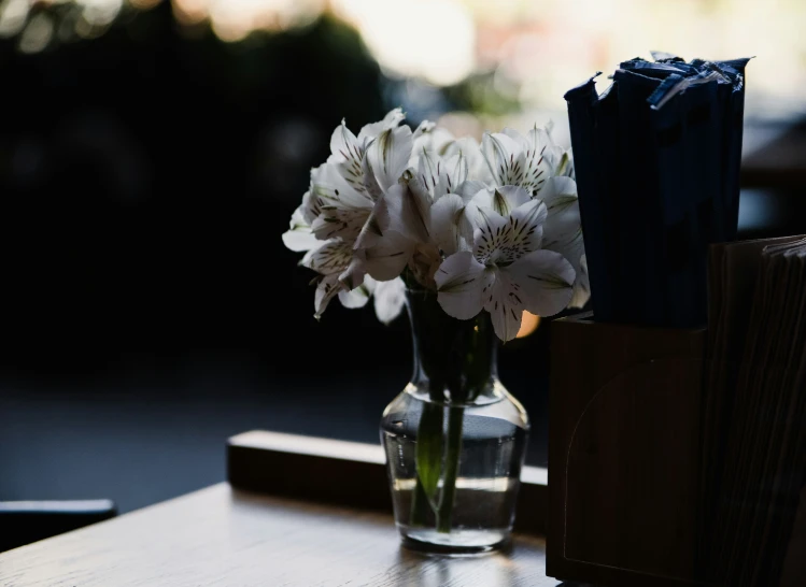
How wide should I open the fingers to get around the clear glass vase? Give it in metres. A rough figure will do. 0.07 metres
Check the length of the clear glass vase. Give it in metres. A rough figure will do. 0.13 metres
Camera distance of the wooden napkin holder at (x=624, y=453)? Give it in metres. A rough figure will do. 0.70 metres
the bouquet of white flowers or the dark wooden block at (x=343, y=473) nearer to camera the bouquet of white flowers
depth of the clear glass vase
Give it in metres. A rough figure will do. 0.77 metres
